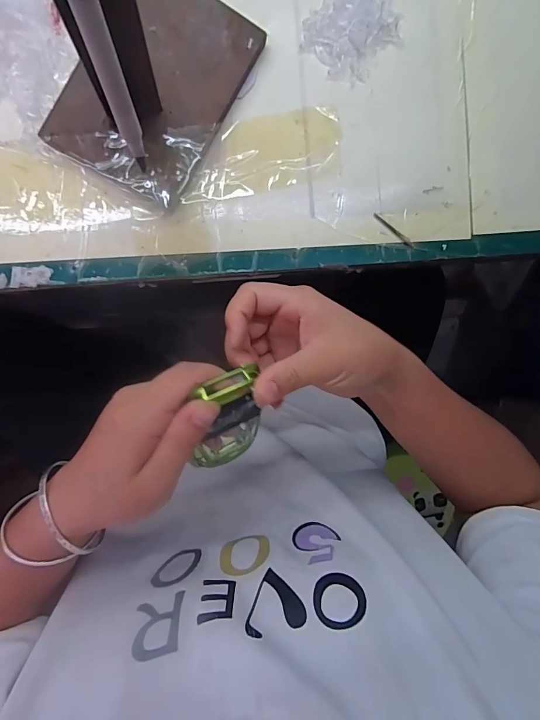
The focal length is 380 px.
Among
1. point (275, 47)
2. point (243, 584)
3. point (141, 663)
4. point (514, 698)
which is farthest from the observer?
point (275, 47)

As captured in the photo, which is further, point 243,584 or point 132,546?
point 132,546

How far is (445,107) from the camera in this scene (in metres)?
0.30

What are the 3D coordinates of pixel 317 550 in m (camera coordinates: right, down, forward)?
(0.034, 0.135, 0.266)

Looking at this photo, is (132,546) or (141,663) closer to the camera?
(141,663)

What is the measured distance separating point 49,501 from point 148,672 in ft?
0.36

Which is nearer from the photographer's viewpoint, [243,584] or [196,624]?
[196,624]

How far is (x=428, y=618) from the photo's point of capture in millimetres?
221

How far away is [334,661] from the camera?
0.672ft

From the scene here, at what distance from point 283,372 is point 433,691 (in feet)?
0.58

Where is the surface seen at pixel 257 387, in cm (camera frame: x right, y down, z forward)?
(-0.7, 1.6, 21.1)

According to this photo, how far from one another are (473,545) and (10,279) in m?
0.39

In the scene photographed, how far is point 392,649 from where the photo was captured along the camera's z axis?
205 mm

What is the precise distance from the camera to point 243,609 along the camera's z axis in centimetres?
23.1

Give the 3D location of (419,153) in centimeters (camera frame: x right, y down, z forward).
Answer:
(12.1, -16.6, 30.3)

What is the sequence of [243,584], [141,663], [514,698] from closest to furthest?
[514,698], [141,663], [243,584]

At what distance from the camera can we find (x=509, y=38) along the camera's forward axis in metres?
0.31

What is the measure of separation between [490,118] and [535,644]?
0.37 metres

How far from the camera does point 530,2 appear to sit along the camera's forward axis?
316mm

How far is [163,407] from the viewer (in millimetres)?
190

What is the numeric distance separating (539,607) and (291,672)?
0.497ft

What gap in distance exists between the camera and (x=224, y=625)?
22.3cm

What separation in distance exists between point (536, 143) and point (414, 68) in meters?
0.12
